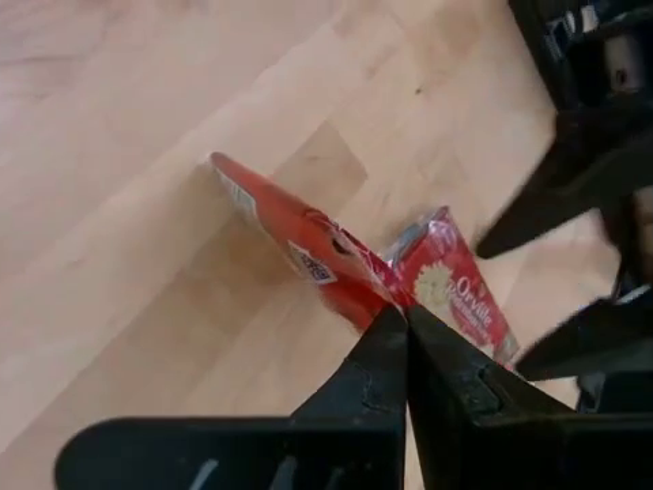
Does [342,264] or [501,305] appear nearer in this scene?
[342,264]

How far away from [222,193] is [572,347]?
18.7 cm

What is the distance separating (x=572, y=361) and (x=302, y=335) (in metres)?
0.15

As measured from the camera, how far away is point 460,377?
0.07 m

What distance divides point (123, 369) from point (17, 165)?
0.10 meters

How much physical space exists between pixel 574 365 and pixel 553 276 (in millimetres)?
315

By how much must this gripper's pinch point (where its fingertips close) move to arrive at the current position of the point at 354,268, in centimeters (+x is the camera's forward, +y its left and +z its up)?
(0.5, 1.2, 1.4)

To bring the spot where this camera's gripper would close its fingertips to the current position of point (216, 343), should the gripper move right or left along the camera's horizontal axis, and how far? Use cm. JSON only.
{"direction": "left", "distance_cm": 7.6}

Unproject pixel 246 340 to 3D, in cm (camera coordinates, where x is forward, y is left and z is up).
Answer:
(24.6, 4.3, -5.3)

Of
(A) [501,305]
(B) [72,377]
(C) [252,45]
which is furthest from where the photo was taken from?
(A) [501,305]

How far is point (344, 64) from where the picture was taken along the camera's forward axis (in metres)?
0.30

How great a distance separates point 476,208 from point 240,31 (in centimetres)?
23.8

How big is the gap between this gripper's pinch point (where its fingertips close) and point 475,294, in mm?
263

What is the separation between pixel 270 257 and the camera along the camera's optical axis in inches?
10.14

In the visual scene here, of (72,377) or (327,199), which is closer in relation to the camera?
(72,377)

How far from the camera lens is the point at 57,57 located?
203 mm

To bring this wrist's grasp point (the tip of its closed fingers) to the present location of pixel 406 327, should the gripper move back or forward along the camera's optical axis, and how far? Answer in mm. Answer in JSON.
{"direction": "back", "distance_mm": 21}

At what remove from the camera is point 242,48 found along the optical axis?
10.04 inches

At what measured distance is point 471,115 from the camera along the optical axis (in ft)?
1.26

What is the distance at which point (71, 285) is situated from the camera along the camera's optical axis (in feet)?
0.66

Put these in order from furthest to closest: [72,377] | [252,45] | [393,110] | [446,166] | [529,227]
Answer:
[446,166]
[393,110]
[252,45]
[72,377]
[529,227]

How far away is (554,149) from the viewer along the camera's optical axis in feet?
0.61

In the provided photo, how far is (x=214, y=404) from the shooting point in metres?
0.23

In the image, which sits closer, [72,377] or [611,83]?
[611,83]

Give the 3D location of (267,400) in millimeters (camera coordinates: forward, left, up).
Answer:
(251, 33, -88)

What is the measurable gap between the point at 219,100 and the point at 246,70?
2.7 centimetres

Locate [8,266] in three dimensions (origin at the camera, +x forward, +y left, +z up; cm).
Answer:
(18.8, 12.8, -0.9)
